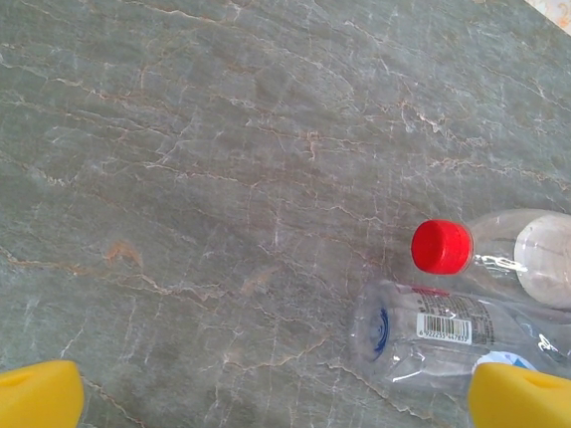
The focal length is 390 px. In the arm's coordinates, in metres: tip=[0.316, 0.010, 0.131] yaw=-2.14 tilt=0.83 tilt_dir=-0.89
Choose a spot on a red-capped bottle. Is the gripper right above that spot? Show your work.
Red-capped bottle: pixel (513, 259)
Spot straight below the gripper: (202, 374)
Offset right in the picture ≈ 0.167 m
Offset up in the picture ≈ 0.060 m
Picture right, in the arm's axes = (cos(yaw), sin(yaw)) = (cos(-2.14), sin(-2.14)) = (-0.539, -0.842)
Picture up, in the arm's axes = (-sin(yaw), cos(yaw)) = (0.842, -0.539)
Move = offset right × picture right + offset up × picture up = 0.167 × (-0.539, -0.842) + 0.060 × (0.842, -0.539) = (-0.039, -0.173) m
Goal = tip + move = (0.316, 0.010) + (-0.039, -0.173) = (0.277, -0.163) m
Distance to move = √((-0.039)² + (-0.173)²) = 0.177 m
Lined up (within 0.02 m)? 0.177 ≥ 0.02, so no
